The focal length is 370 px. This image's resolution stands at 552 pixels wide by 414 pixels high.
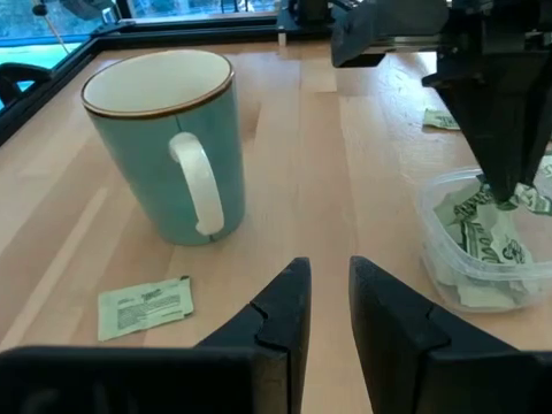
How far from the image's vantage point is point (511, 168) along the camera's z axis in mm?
196

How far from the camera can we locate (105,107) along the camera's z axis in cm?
21.9

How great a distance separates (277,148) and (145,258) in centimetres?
17.0

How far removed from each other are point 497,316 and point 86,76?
1.971 ft

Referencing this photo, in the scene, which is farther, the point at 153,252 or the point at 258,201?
the point at 258,201

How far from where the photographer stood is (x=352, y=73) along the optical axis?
0.501 meters

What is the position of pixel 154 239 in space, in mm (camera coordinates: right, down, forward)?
(-96, 26, 298)

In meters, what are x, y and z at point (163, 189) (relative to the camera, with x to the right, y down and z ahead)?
(-0.072, -0.011, 0.242)

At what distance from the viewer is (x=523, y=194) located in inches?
8.80

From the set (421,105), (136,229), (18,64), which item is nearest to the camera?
(136,229)

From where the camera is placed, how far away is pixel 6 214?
337 mm

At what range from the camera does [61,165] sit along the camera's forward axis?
38.9 centimetres

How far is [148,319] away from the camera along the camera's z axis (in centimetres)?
24.3

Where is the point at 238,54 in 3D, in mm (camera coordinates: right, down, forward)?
(-58, -237, 583)

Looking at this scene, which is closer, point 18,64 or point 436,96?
point 436,96

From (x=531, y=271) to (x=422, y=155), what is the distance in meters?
0.192

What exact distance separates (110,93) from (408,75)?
387 millimetres

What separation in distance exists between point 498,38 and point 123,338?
261 mm

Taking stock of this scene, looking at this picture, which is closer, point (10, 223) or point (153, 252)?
point (153, 252)

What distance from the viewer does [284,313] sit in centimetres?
7.0

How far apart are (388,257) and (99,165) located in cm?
29.6

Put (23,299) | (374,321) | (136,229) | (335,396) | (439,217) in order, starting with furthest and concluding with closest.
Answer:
(136,229) → (23,299) → (439,217) → (335,396) → (374,321)

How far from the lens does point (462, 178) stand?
0.770 feet
